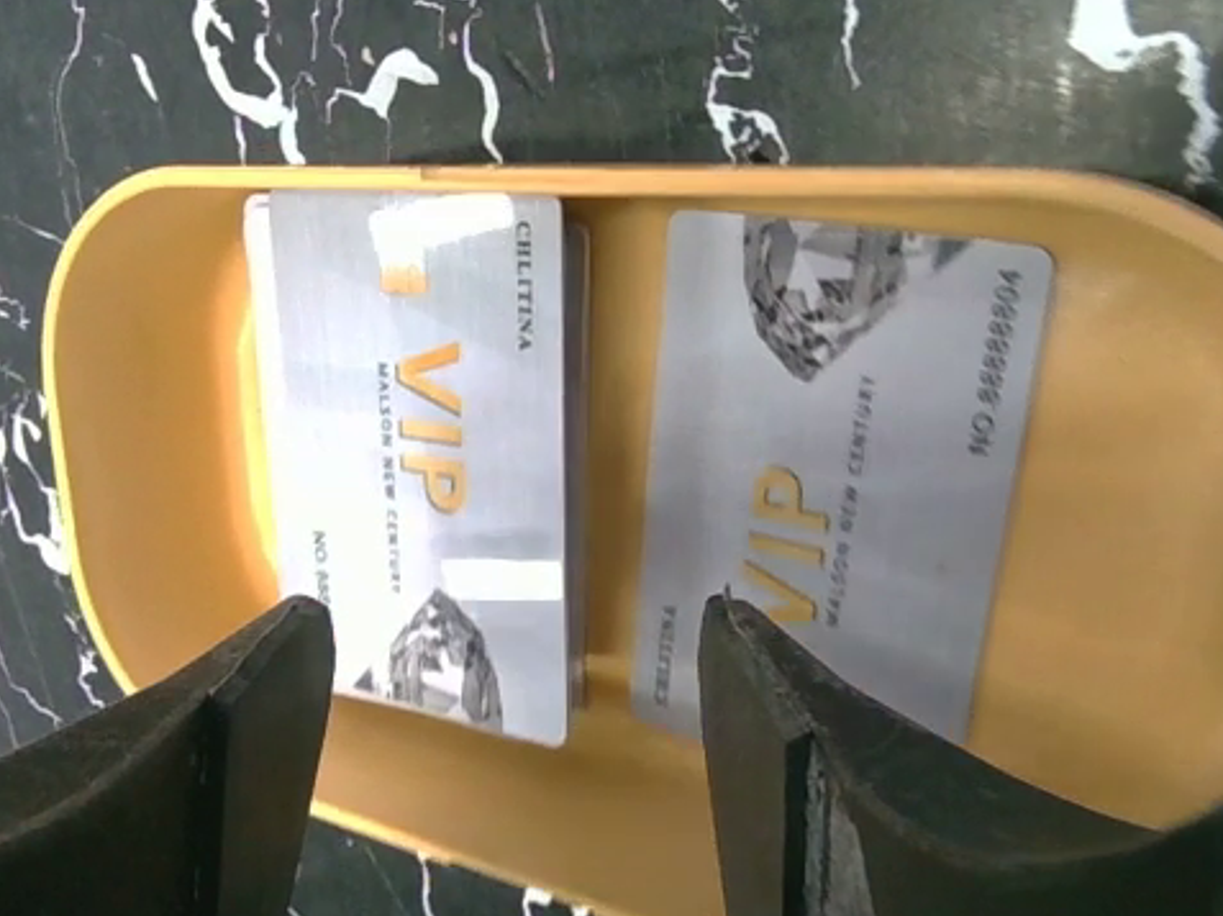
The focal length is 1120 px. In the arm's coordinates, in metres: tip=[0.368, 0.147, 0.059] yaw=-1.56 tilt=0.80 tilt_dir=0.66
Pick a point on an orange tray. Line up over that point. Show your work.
Orange tray: pixel (1208, 560)
Spot straight below the gripper: (634, 545)
Offset right in the image: about 0.080 m
Offset up in the image: about 0.011 m
Image right, in the arm's axes = (cos(yaw), sin(yaw)) = (cos(-1.56), sin(-1.56)) = (0.011, -1.000)
Image up, in the arm's axes = (-sin(yaw), cos(yaw)) = (1.000, 0.011)
Move = offset right * image right + offset up * image up = 0.080 * (0.011, -1.000) + 0.011 * (1.000, 0.011) = (0.012, -0.080) m
Goal = tip + move = (0.368, 0.147) + (0.012, -0.080) = (0.380, 0.067) m
Distance to move = sqrt(0.012^2 + (-0.080)^2) = 0.081 m
Already lined up (within 0.02 m)? 0.081 >= 0.02, so no
